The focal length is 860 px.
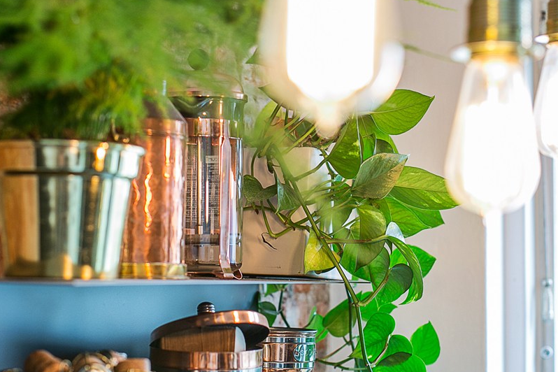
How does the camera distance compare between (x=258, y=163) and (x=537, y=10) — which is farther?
(x=537, y=10)

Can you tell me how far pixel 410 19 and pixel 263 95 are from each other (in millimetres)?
715

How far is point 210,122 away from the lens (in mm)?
1182

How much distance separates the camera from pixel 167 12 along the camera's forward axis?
697 millimetres

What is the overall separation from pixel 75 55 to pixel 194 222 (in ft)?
1.75

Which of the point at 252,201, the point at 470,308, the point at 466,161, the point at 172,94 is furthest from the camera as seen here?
the point at 470,308

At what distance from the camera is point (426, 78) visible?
2084 mm

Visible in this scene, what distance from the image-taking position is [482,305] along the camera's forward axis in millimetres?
2033

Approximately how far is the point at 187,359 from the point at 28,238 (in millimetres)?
372

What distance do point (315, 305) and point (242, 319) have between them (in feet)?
3.09

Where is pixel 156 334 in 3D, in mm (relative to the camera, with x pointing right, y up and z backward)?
(-160, -195, -1125)

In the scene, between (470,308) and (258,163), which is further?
(470,308)

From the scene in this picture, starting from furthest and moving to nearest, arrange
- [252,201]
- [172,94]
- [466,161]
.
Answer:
[252,201] > [172,94] > [466,161]

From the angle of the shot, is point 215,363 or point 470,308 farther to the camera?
point 470,308

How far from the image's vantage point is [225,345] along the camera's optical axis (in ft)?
3.64

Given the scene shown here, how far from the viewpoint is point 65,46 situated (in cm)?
65

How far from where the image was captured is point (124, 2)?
69 centimetres

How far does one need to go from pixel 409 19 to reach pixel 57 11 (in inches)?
62.6

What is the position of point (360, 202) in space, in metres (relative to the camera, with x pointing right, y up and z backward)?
(0.13, -0.03, -1.41)

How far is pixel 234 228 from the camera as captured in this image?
3.96 ft

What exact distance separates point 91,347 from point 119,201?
38cm

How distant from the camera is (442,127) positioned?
2.06m

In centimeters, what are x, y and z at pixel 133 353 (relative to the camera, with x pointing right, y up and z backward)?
(-21, -24, -121)
